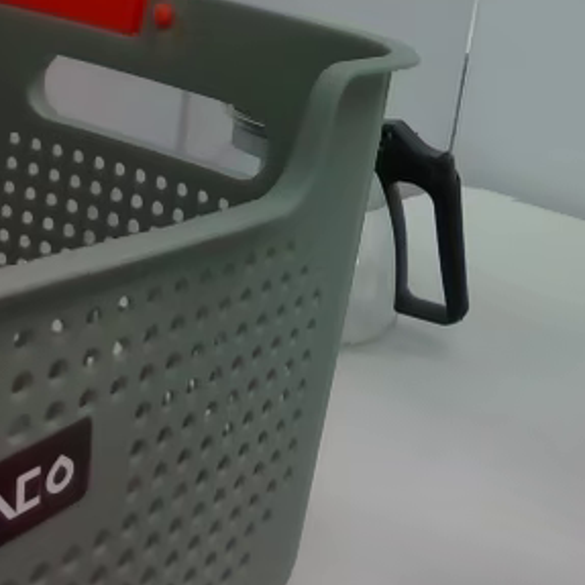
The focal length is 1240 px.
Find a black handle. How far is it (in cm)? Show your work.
Position in the image: (406, 157)
Edge pixels: (415, 133), (430, 320)
Apparent span = √((430 − 415)² + (320 − 133)²) = 188 px
Real span ≈ 10.3 cm
Depth = focal length × real span / apparent span = 1240 × 10.3 / 188 = 67.9 cm
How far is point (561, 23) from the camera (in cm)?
99.9
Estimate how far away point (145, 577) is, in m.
0.332
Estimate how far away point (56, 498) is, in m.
0.288
